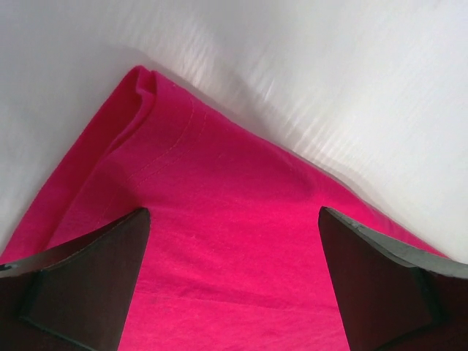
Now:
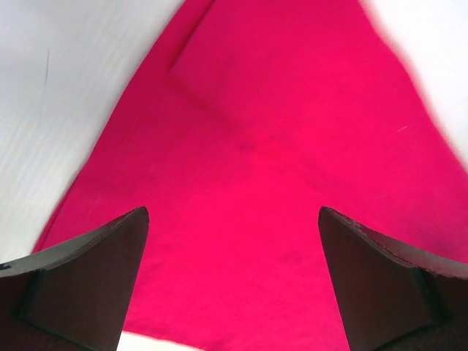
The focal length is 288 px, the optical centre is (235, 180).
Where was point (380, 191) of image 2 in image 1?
hidden
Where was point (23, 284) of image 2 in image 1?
on the gripper
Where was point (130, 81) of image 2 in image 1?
[13, 225]
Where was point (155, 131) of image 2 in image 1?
hidden
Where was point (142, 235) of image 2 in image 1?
on the gripper
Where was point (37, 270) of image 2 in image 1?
on the gripper
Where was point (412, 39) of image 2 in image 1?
[435, 84]
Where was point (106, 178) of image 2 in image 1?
hidden
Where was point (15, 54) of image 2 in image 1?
out of view
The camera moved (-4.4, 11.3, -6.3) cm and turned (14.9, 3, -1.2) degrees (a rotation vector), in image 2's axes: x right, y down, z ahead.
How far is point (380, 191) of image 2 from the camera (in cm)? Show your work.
Same point in image 1: hidden, so can't triangulate
Estimated depth ≈ 29.4 cm
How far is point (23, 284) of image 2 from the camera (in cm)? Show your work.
Same point in image 1: it moves with the camera, so can't triangulate
Estimated depth ≈ 6.2 cm
